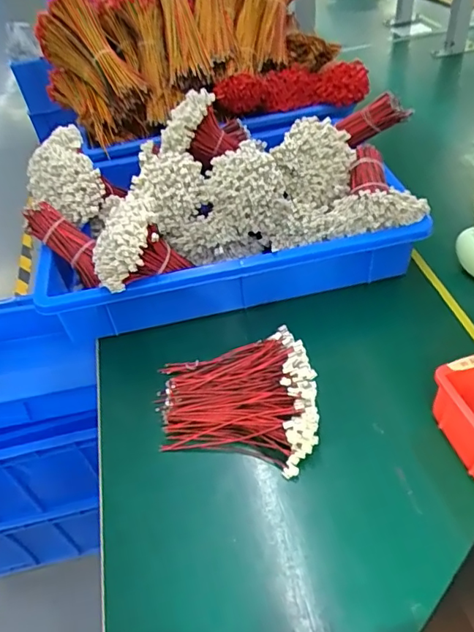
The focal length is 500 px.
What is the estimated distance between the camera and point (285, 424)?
43.6cm

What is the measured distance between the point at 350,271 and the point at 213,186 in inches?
7.24

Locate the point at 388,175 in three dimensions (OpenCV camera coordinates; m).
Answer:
(0.191, -0.177, 0.635)

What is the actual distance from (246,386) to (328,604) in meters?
0.189

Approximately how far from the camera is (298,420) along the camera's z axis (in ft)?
1.441

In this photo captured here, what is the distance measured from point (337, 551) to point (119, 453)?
0.696ft

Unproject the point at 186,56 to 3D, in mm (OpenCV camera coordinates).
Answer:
(-75, -388, 754)

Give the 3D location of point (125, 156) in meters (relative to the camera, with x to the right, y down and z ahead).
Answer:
(-0.158, -0.227, 0.715)

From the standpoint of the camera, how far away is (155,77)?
734mm

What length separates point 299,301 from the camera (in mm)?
606

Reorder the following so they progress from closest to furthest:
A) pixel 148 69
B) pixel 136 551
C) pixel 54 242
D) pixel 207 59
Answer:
pixel 136 551 < pixel 54 242 < pixel 148 69 < pixel 207 59

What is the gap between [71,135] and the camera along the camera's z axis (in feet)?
1.979

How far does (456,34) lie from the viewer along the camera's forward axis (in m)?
1.110

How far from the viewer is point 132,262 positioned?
18.78 inches

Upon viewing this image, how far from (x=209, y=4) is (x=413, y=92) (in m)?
0.658

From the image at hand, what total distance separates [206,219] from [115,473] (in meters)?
0.293

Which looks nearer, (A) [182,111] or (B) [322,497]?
(B) [322,497]

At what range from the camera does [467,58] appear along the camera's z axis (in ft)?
3.653

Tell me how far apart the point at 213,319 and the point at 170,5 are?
0.528 meters

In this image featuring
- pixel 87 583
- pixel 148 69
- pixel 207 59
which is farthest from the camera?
pixel 87 583

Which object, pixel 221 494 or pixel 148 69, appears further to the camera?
pixel 148 69

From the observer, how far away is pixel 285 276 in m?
0.559
